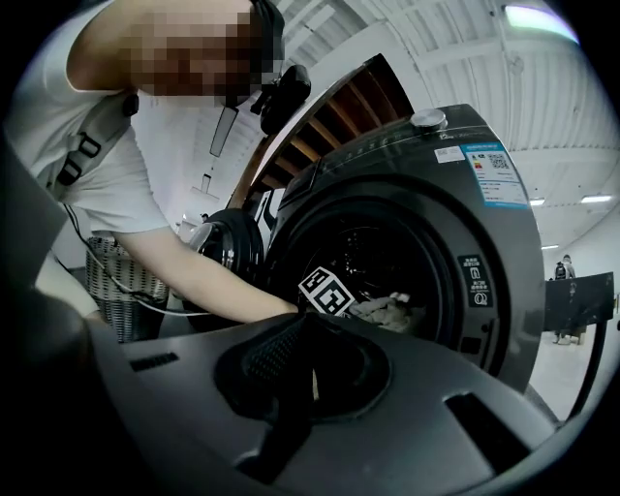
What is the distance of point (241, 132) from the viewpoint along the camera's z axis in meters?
2.053

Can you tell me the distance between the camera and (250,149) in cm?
240.4

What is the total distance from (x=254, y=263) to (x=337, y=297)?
0.916 feet

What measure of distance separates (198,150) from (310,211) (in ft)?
12.662

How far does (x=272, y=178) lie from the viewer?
167.8cm

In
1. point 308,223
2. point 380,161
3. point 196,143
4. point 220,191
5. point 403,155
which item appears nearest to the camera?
point 403,155

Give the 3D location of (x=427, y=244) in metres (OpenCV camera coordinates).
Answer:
(0.142, 0.003, 0.145)

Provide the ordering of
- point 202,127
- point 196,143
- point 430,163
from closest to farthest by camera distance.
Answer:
point 430,163, point 202,127, point 196,143

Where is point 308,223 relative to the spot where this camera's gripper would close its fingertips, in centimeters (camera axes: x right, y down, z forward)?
(0.7, -9.8, 23.5)

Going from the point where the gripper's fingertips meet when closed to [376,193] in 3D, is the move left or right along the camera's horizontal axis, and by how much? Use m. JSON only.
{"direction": "right", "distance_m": 0.117}

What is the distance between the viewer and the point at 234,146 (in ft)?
7.864

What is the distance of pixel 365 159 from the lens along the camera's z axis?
24.6cm

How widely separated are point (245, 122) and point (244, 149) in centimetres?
65.5

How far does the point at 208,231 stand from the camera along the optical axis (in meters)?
0.427

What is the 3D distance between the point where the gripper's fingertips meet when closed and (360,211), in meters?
0.193

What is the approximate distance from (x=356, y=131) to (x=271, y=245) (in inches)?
68.24

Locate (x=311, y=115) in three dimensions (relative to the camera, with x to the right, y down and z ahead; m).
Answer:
(0.029, -1.225, 1.144)

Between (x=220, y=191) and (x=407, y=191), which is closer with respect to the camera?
(x=407, y=191)

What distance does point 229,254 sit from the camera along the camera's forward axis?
1.350 feet

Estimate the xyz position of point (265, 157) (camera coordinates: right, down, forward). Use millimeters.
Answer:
(-551, -1098, 1688)

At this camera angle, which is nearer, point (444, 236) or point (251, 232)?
point (444, 236)

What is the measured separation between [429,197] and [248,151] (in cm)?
318.1

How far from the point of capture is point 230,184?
12.016 ft

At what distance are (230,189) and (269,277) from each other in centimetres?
437.9

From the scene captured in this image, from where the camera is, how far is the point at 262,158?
1.820 metres

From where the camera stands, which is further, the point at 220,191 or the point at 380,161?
the point at 220,191
